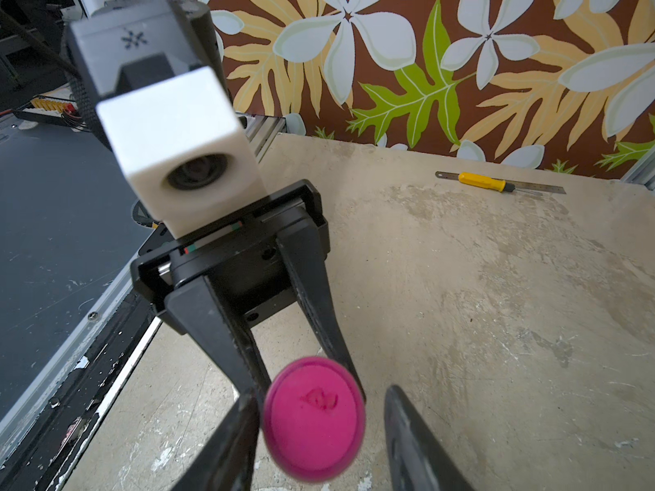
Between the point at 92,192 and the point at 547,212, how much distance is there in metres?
0.760

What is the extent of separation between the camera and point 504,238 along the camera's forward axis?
426mm

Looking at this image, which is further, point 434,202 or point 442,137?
point 442,137

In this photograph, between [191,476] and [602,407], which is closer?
[191,476]

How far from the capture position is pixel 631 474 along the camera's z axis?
255mm

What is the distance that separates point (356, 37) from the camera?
489 millimetres

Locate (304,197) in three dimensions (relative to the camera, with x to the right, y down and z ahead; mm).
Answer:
(-13, -25, 155)

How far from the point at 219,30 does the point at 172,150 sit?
0.609 metres

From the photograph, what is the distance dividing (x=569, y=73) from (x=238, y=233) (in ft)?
2.024

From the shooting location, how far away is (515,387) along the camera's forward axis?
0.969ft

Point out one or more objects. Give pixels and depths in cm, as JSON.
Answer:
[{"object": "magenta lid", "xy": [315, 418], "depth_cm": 8.7}]

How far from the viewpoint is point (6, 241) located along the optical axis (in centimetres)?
38.3

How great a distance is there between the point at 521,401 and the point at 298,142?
1.705 feet

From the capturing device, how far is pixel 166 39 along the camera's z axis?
7.1 cm

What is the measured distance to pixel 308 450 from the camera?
8.3 centimetres

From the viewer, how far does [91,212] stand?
0.424 m

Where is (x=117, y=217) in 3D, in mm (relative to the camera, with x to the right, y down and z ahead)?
(-327, -40, 419)

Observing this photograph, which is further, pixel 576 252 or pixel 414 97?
pixel 414 97
